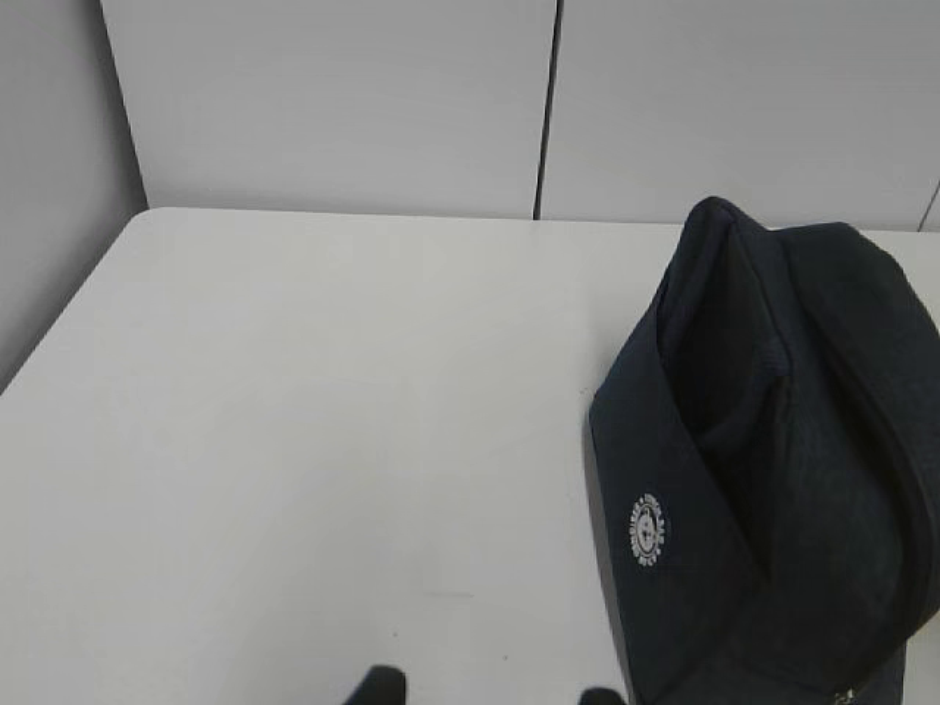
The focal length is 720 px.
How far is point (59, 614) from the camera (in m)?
0.37
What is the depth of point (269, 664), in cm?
35.6
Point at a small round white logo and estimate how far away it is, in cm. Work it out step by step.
Position in the image: (646, 529)
Edges: (647, 494), (647, 566)
Size in pixels = 566 - 494 = 72 px
Real size ~ 3.5 cm
Depth = focal length * real size / size in pixels = 720 * 3.5 / 72 = 35.0 cm
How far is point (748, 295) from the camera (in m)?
0.33
